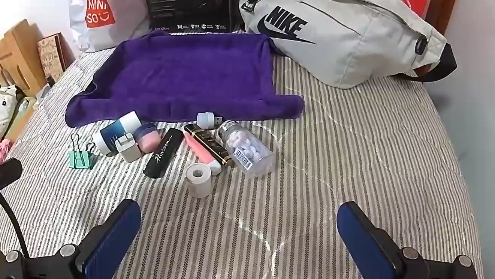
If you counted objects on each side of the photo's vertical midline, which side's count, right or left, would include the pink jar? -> left
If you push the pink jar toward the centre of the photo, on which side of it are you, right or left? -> left
